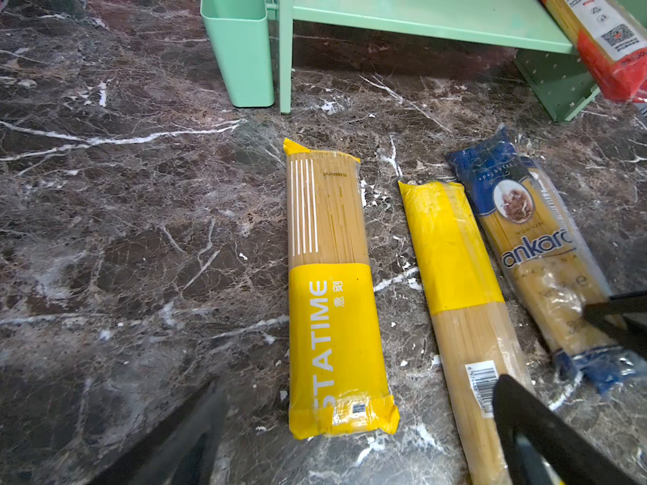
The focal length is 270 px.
My fingers reach the plain yellow-banded packet located at (340, 393) once I move 1.2 cm left, 10.2 cm down and 7.1 cm forward.
